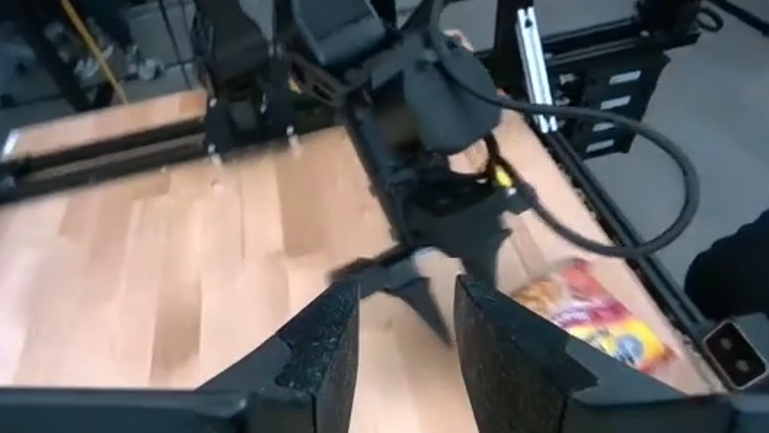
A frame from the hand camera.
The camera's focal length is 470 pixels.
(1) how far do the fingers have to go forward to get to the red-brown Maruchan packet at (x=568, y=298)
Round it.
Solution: Roughly 26 cm ahead of the tips.
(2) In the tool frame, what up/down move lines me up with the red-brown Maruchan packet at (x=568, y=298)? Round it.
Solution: You'd move 15 cm down.
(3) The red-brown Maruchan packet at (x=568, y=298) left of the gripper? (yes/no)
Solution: No
